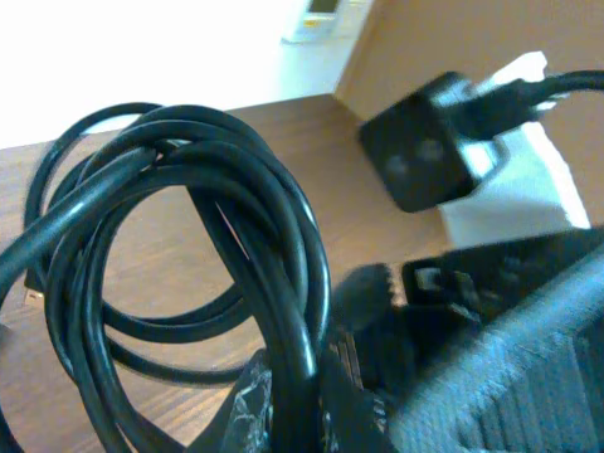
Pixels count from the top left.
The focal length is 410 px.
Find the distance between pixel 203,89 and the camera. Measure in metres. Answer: Close to 0.687 metres.
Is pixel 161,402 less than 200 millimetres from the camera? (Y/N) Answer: N
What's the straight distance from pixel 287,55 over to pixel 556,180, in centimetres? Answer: ~71.2 centimetres
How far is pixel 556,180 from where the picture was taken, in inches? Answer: Roughly 5.4 inches from the viewpoint.
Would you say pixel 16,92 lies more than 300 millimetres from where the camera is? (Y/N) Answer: Y
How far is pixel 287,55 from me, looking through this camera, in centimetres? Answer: I'd estimate 77.0 centimetres.
